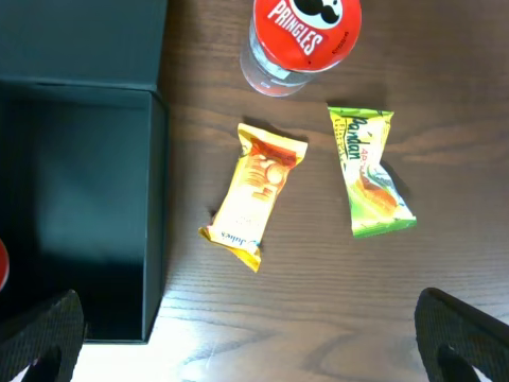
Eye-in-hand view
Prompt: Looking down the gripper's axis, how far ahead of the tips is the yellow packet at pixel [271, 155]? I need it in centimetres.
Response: 21.4 centimetres

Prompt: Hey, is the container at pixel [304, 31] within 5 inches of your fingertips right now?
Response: no

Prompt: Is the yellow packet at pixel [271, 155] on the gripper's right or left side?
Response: right

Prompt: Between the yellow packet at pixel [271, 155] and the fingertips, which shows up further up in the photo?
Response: the yellow packet at pixel [271, 155]

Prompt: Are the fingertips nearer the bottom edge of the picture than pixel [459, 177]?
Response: yes

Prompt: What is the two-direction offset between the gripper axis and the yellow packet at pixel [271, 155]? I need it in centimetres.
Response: right: 2.3 centimetres; down: 2.7 centimetres

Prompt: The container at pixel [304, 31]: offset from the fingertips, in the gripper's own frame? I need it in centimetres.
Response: right: 3.7 centimetres; up: 7.2 centimetres; forward: 16.7 centimetres

